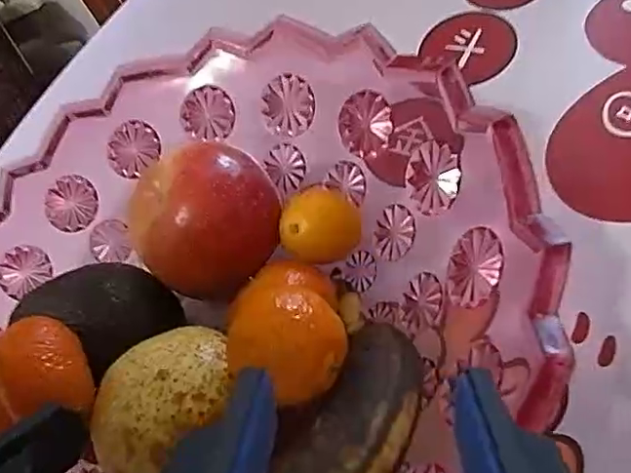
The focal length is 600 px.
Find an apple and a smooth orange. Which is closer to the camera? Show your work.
Apple: at (206, 206), depth ~ 23.0 cm
Smooth orange: at (288, 334), depth ~ 18.3 cm
Compare the depths: 18.3 < 23.0
Closer: smooth orange
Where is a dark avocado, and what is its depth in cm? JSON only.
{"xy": [114, 307], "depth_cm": 22.6}
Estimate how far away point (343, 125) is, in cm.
26.3
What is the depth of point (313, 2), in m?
0.383
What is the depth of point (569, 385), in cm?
22.0
